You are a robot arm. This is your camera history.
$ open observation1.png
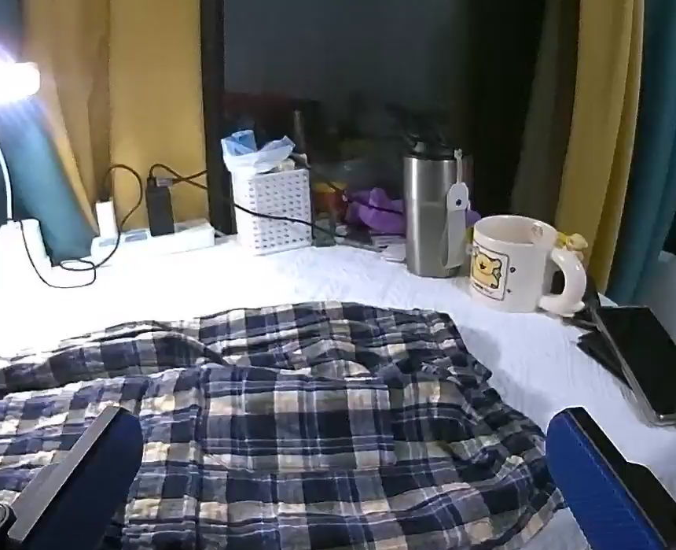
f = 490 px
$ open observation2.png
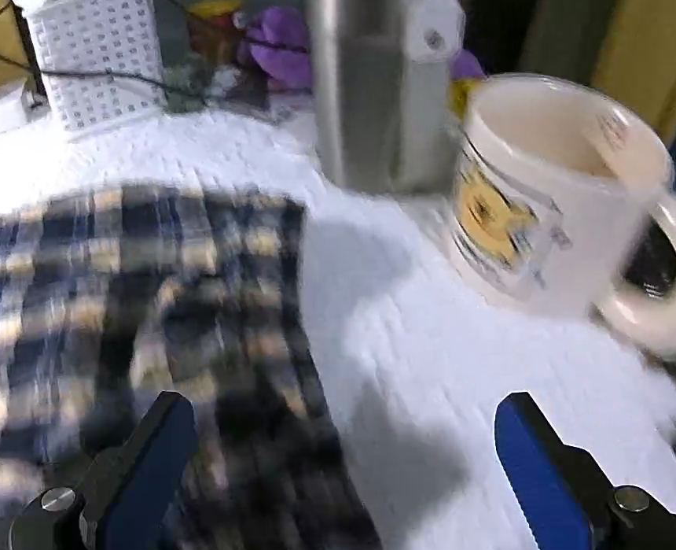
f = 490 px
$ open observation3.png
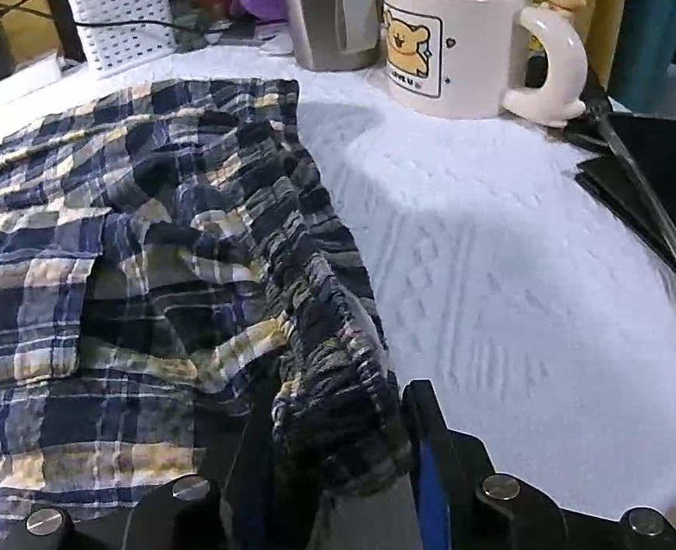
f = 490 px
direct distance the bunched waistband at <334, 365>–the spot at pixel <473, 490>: 6cm
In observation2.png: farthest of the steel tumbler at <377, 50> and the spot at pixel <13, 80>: The spot at pixel <13, 80>
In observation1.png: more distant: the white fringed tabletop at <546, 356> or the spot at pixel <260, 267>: The spot at pixel <260, 267>
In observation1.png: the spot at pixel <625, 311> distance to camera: 44cm
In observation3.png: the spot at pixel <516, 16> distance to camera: 24cm
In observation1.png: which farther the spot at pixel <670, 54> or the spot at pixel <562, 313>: The spot at pixel <670, 54>
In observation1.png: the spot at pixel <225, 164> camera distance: 69cm
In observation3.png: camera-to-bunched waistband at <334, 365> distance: 13cm
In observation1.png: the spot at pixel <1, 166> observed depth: 55cm
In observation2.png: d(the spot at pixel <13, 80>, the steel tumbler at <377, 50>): 39cm
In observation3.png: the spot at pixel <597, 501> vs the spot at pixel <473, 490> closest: The spot at pixel <473, 490>
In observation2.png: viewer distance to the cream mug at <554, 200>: 17cm
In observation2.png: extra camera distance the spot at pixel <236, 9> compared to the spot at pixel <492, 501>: 22cm
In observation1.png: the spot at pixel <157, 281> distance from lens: 60cm
